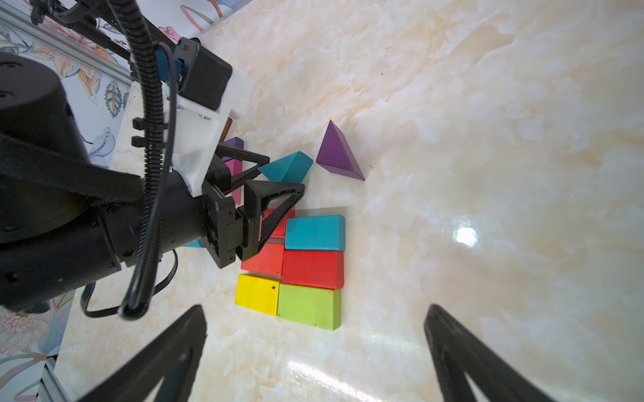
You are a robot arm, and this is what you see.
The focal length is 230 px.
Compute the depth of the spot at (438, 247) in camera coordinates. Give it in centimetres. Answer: 17.3 centimetres
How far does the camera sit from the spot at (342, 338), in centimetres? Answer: 19.6 centimetres
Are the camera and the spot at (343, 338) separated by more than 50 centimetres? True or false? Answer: False
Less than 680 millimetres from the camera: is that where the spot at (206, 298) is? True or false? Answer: True
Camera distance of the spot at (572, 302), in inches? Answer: 5.2 inches
